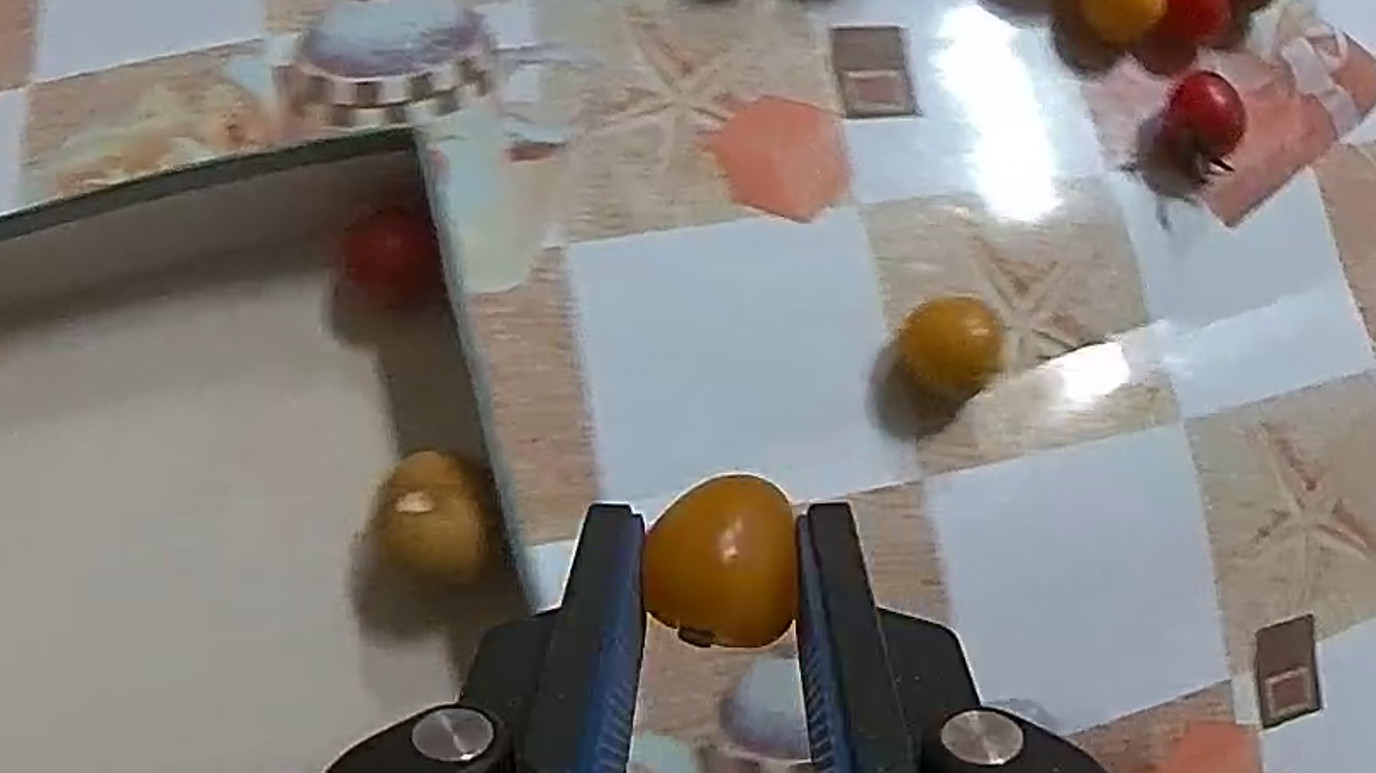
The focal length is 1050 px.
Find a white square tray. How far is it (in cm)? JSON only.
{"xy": [31, 634], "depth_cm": 18.0}
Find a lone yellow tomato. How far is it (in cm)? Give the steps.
Location: (945, 341)
Edges: (910, 387), (989, 308)
Apparent size = sqrt((989 - 910)^2 + (387 - 308)^2) = 112 px
Actual size ≈ 2.4 cm
Depth = focal length * actual size / apparent size = 1050 * 2.4 / 112 = 22.5 cm
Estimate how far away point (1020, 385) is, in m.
0.227
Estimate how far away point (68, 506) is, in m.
0.191
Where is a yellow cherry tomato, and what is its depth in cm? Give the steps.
Location: (720, 551)
Edges: (720, 475), (720, 646)
Apparent size = 646 - 475 = 171 px
Actual size ≈ 2.0 cm
Depth = focal length * actual size / apparent size = 1050 * 2.0 / 171 = 12.3 cm
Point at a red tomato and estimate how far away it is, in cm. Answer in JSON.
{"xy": [1202, 116], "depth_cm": 23.6}
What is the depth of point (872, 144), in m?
0.242
